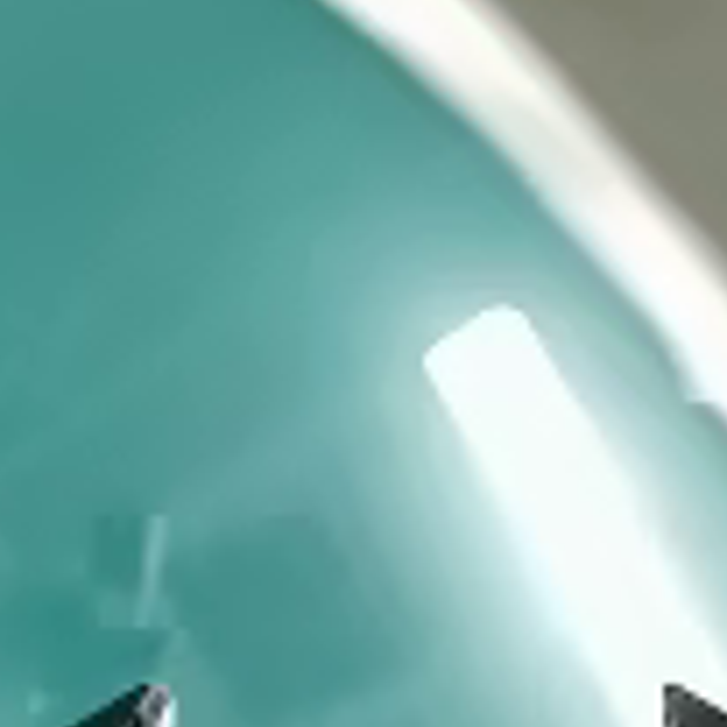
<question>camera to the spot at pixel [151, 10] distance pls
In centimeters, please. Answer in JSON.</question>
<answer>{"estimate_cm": 39.2}</answer>
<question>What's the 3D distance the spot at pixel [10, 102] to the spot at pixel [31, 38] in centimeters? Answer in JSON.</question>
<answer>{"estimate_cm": 1.6}</answer>
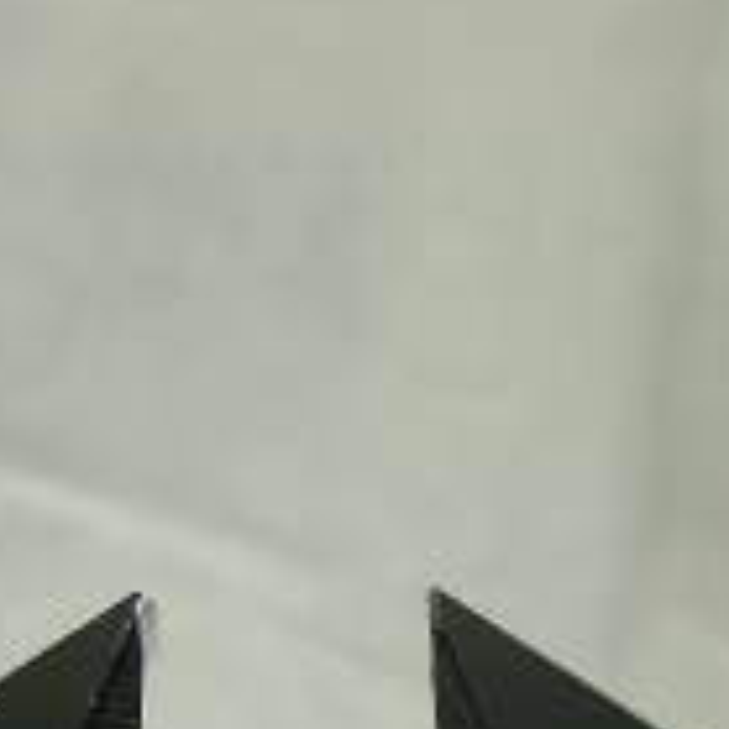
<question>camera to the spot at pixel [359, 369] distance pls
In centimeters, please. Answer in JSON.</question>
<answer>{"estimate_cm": 27.7}</answer>
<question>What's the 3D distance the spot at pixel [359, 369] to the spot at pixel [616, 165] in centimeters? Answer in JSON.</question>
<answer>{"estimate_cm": 7.0}</answer>
